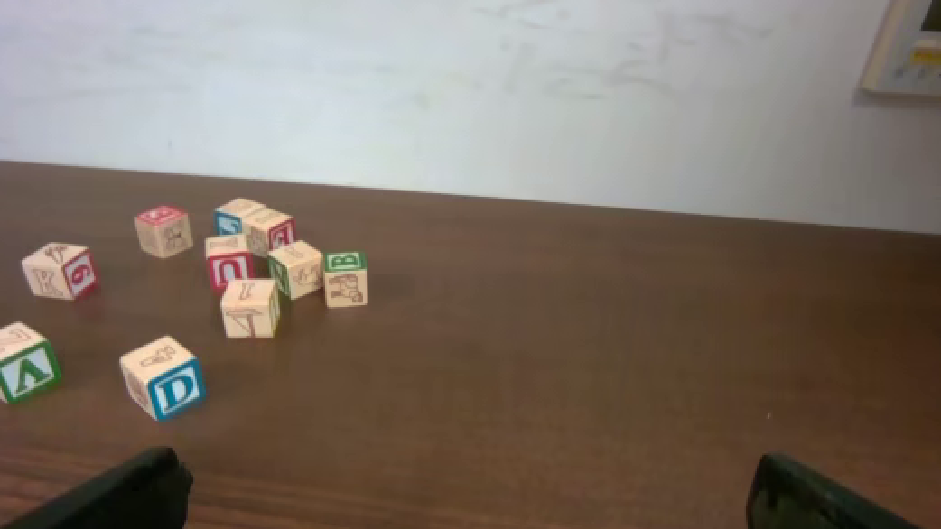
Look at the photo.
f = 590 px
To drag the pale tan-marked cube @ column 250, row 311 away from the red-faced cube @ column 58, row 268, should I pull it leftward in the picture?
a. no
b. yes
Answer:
a.
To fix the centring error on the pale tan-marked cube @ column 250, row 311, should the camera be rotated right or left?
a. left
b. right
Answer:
a.
